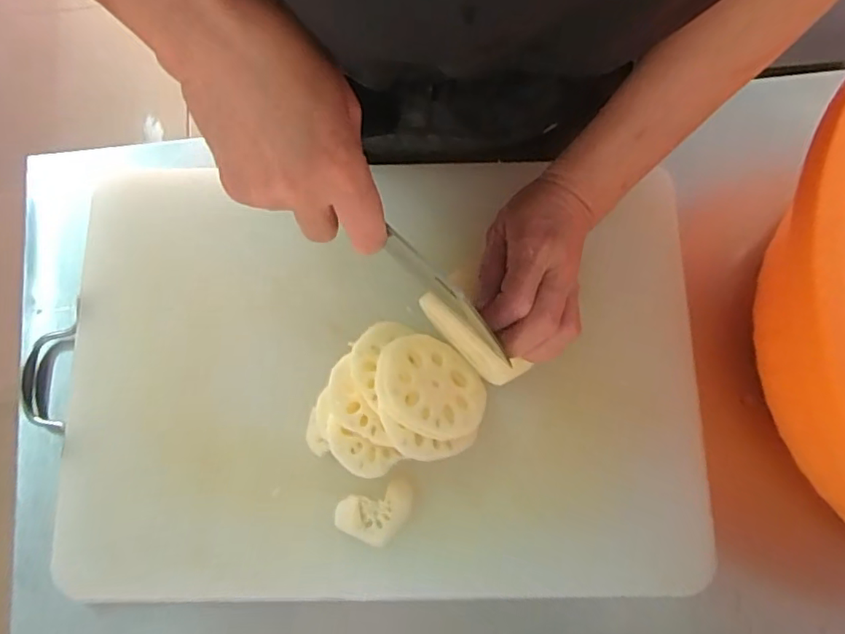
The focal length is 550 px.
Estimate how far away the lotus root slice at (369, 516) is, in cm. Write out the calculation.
Opposite edges: (334, 512), (411, 512)
Actual span ≈ 5.5 cm
Apparent span = 411 - 334 = 77 px
Distance from the camera = focal length · actual span / apparent span = 550 · 5.5 / 77 = 39.3 cm
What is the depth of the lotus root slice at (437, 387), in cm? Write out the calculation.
Opposite edges: (374, 387), (485, 387)
Actual span ≈ 7.6 cm
Apparent span = 485 - 374 = 111 px
Distance from the camera = focal length · actual span / apparent span = 550 · 7.6 / 111 = 37.7 cm
